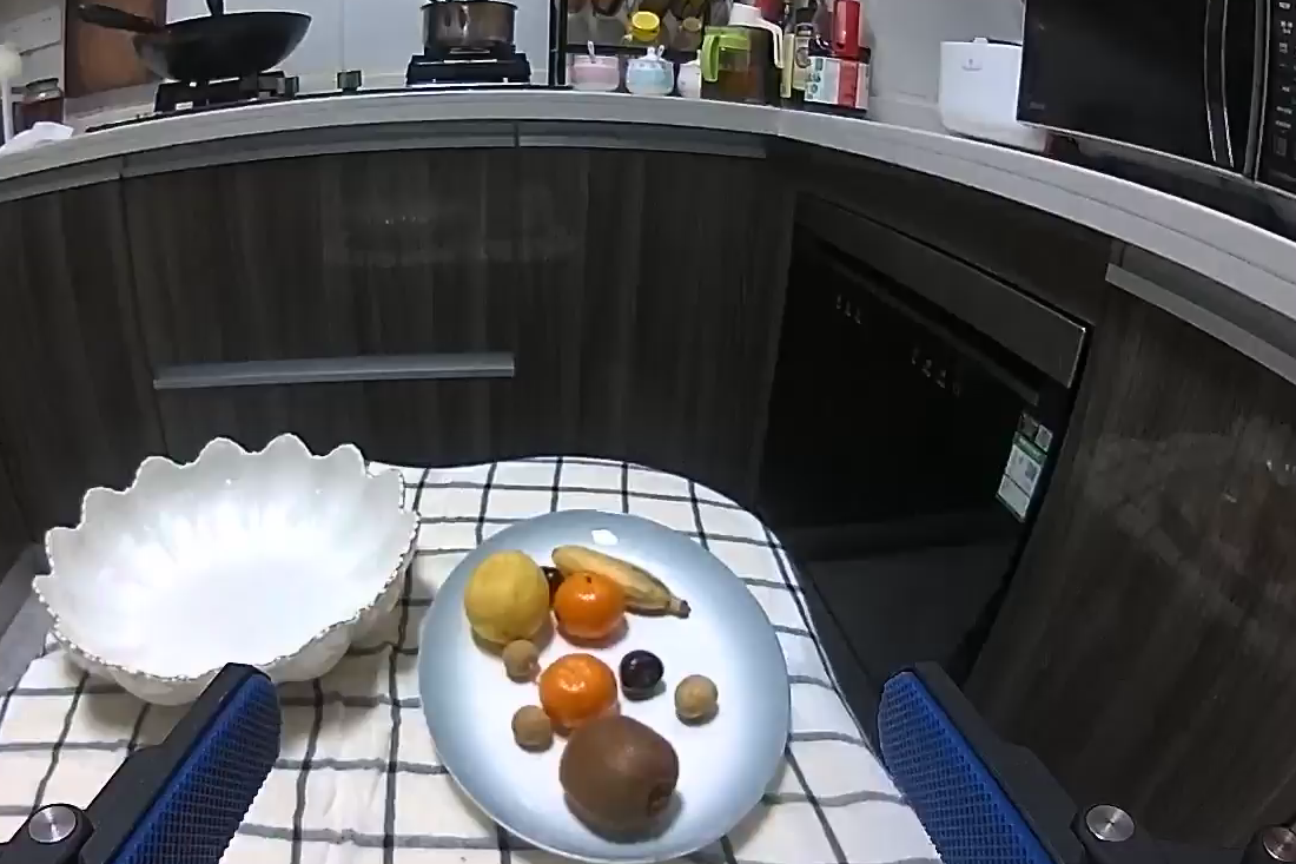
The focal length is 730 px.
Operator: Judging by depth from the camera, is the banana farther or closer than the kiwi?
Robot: Farther
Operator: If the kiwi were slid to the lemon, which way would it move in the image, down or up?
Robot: Up
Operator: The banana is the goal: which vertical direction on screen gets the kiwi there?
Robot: Up
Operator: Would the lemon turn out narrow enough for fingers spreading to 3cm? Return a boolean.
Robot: False
